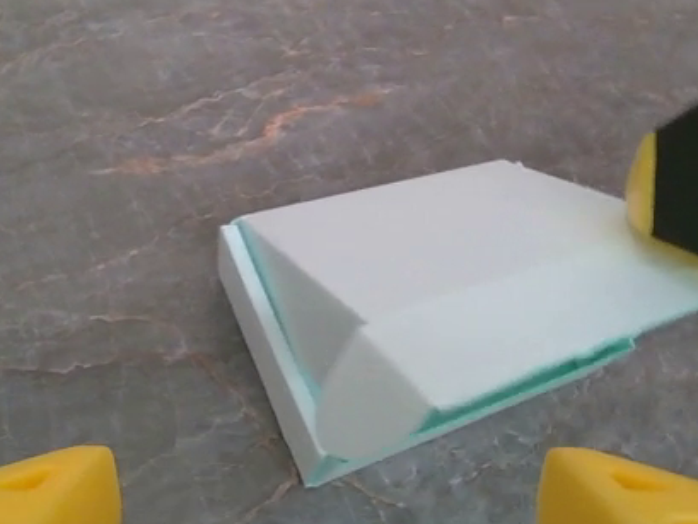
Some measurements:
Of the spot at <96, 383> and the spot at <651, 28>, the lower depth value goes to the spot at <96, 383>.
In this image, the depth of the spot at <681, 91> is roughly 487 millimeters.
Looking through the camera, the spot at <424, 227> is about 252 millimeters away.
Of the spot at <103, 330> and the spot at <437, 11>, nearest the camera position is the spot at <103, 330>.
